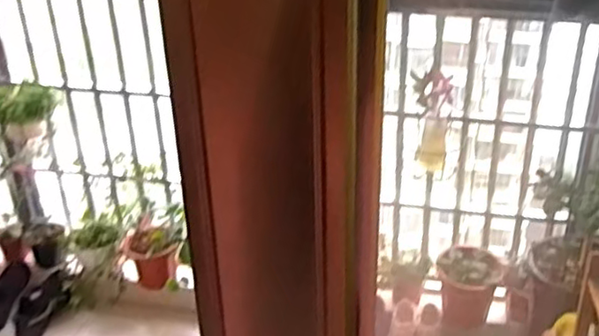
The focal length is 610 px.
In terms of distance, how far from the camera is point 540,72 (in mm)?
1780

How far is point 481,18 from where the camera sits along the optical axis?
68.51 inches

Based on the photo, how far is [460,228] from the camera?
2.105m

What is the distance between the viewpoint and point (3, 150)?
2335mm

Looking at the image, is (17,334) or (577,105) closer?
(577,105)

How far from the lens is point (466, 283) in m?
1.893

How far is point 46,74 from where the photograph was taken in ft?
7.182

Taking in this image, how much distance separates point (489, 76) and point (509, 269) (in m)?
0.646

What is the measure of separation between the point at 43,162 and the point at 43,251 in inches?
12.89

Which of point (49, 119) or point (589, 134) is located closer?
point (589, 134)

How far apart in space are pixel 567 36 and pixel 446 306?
0.969 meters

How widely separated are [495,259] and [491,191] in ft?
0.742

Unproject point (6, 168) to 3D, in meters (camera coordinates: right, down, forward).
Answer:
(-1.048, -0.002, 2.378)

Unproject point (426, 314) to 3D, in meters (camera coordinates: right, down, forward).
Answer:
(0.430, 0.493, 2.060)

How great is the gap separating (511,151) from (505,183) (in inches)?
4.76

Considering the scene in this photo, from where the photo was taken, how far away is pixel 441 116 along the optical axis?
5.886 feet

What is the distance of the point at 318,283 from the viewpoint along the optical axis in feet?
1.021

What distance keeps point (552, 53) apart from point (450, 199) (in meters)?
0.603

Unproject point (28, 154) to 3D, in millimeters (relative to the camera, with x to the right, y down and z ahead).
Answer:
(-958, -52, 2338)

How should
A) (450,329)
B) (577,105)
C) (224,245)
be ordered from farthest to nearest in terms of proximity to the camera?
(450,329) > (577,105) > (224,245)

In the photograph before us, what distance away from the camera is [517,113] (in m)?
1.861

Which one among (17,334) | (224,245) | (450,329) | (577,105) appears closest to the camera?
(224,245)
